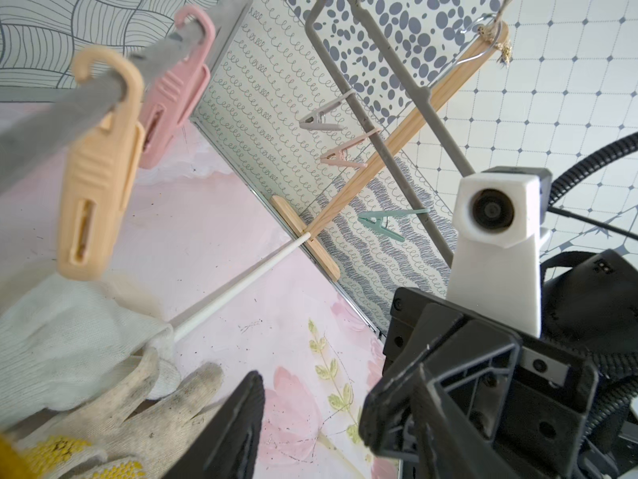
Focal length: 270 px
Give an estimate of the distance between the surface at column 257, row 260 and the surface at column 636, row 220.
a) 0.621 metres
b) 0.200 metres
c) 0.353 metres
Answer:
a
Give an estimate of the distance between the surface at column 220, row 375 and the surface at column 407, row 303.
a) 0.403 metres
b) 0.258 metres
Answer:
b
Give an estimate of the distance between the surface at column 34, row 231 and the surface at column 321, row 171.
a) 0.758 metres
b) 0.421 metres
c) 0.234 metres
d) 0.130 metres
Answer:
b
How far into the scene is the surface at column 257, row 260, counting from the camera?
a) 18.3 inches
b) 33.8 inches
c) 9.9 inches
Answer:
a
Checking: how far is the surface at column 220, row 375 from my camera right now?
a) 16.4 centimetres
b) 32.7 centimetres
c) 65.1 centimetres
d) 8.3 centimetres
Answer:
b
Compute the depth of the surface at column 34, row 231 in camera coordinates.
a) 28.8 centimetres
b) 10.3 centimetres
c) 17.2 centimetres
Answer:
a
